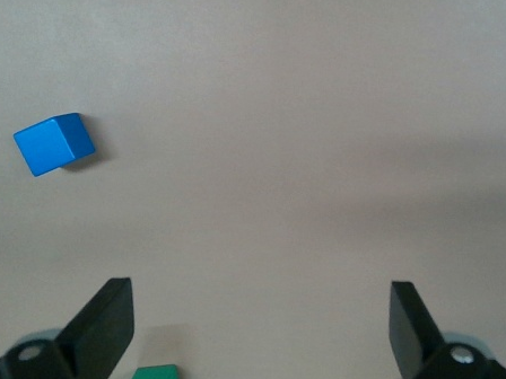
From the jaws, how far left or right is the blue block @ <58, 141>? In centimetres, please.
Left by 22.9 centimetres
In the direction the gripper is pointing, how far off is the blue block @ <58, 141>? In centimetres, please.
Around 28.6 centimetres
